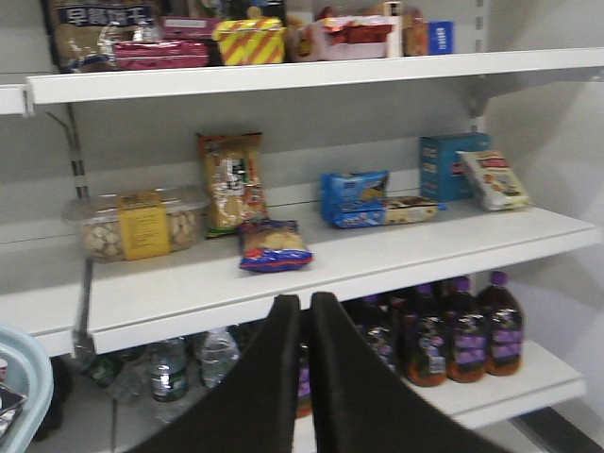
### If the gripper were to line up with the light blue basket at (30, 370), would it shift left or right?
Left.

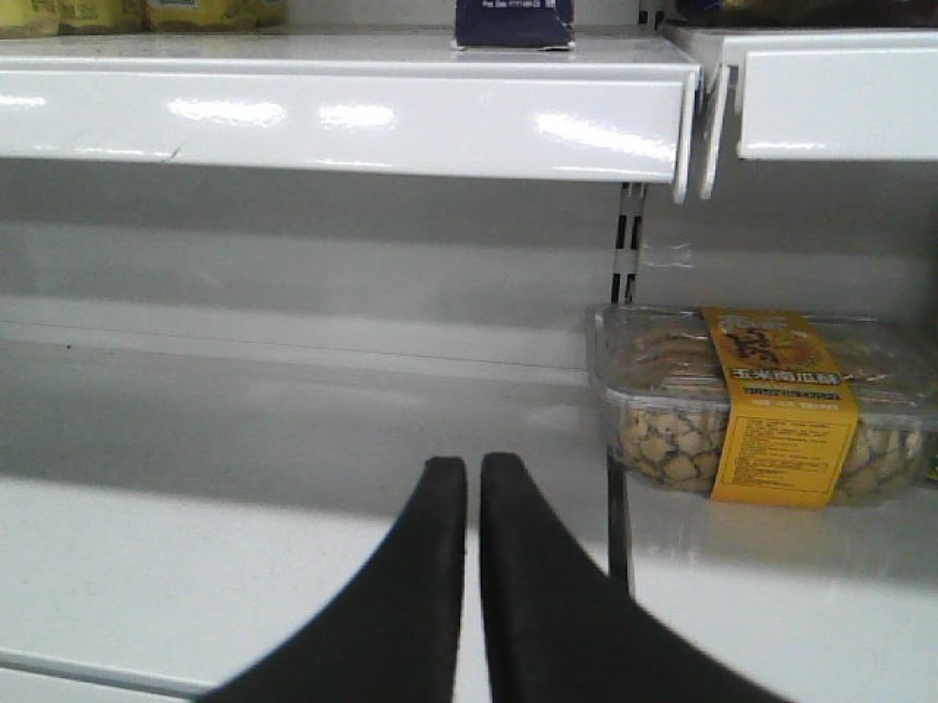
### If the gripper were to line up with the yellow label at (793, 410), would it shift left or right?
Right.

